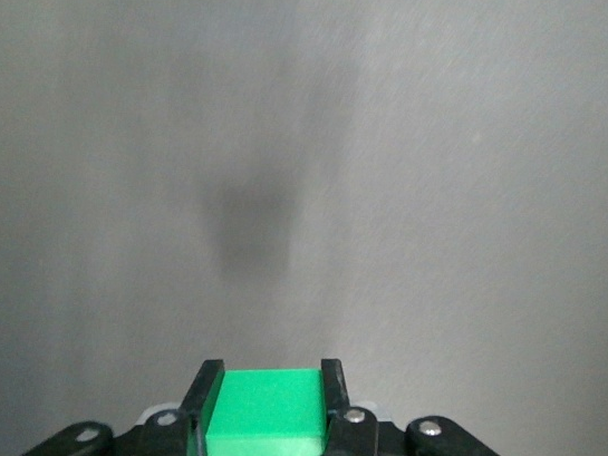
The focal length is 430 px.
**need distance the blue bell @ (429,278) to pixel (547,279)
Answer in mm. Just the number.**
Not visible

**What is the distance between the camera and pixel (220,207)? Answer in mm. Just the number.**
227

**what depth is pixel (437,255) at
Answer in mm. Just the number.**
233

